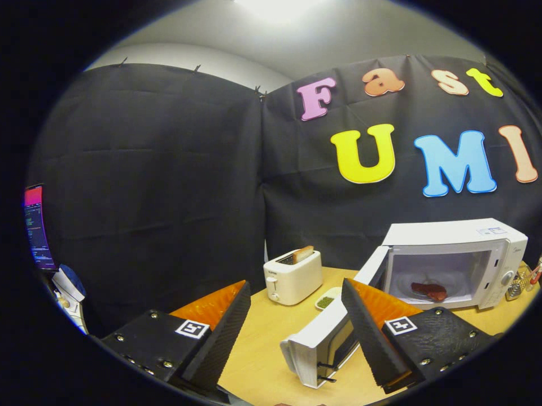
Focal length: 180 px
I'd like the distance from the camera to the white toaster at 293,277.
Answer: The camera is 48.7 centimetres from the white toaster at 293,277.
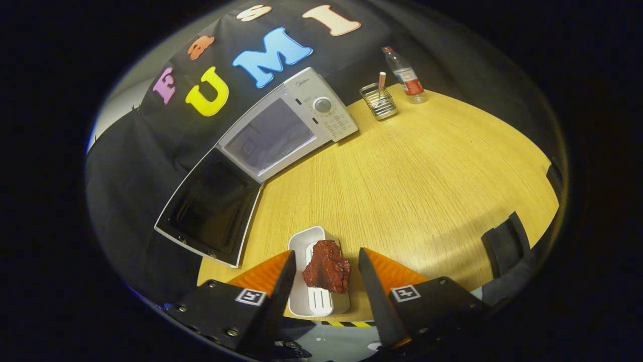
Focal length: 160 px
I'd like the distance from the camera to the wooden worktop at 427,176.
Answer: The camera is 22.0 centimetres from the wooden worktop at 427,176.
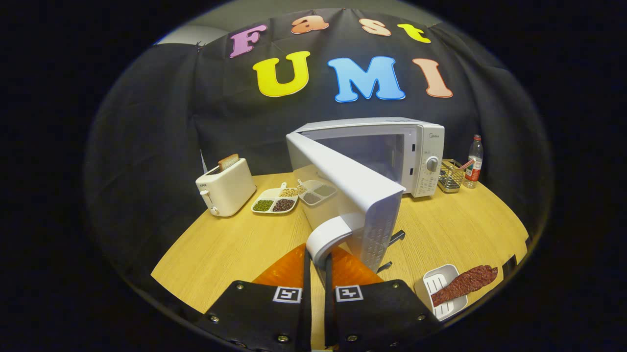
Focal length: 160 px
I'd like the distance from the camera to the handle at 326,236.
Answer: The camera is 11.2 centimetres from the handle at 326,236.
